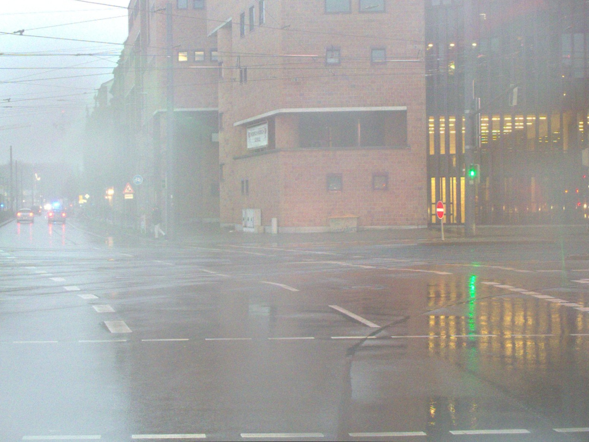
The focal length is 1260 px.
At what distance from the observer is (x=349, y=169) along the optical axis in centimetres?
6677

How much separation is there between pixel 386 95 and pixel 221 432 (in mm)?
59024

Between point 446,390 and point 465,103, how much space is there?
57050 millimetres

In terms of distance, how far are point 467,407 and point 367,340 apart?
4.71 m

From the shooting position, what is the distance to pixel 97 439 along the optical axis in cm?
808

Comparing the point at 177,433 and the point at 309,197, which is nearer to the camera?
the point at 177,433

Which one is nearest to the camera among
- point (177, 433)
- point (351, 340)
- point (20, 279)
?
point (177, 433)

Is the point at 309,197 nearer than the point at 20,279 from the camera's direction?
No

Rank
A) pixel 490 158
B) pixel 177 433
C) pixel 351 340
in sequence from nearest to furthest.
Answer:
pixel 177 433
pixel 351 340
pixel 490 158

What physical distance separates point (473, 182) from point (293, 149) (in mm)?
9587

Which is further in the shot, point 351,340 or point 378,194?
point 378,194

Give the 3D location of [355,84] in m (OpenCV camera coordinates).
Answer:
(3.19, -7.17, 66.54)

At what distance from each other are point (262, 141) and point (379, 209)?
10.7 m

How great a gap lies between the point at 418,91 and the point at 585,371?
27.0 m

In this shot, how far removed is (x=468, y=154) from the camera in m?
66.1

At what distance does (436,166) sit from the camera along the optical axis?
66365 mm

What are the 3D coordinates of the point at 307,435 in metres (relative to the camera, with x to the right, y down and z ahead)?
(0.09, 1.38, 8.15)

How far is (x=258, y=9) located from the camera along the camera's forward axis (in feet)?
242

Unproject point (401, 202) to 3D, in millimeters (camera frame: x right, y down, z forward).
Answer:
(5661, -965, 66490)

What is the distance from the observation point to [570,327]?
139 feet

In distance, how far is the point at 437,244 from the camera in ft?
138

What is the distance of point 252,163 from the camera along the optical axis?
76773 millimetres

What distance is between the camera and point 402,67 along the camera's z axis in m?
66.3
